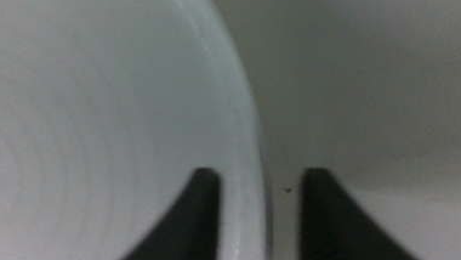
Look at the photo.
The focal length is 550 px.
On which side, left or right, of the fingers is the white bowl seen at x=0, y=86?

My answer: left.

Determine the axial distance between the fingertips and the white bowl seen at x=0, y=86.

About 0.028 m.

